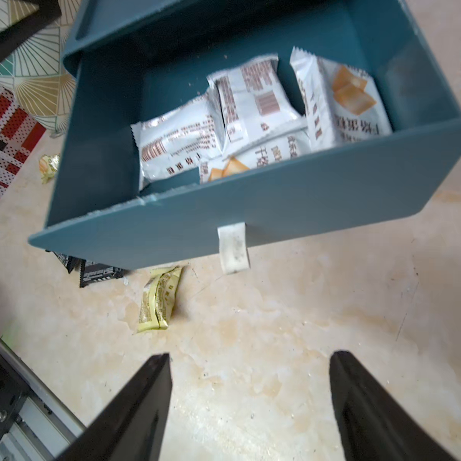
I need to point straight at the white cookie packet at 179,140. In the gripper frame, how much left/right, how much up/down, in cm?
4.5 cm to the left and 6.0 cm up.
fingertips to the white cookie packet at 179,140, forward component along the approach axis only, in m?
Approx. 0.112 m.
